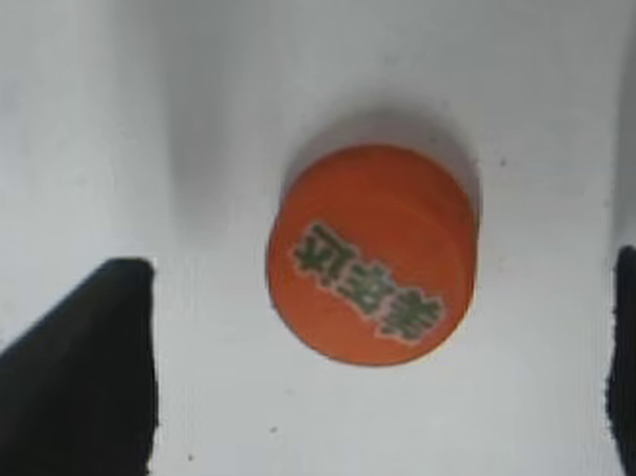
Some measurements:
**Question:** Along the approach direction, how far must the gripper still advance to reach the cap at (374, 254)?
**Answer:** 0.7 centimeters.

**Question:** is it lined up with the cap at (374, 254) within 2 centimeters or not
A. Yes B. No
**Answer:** A

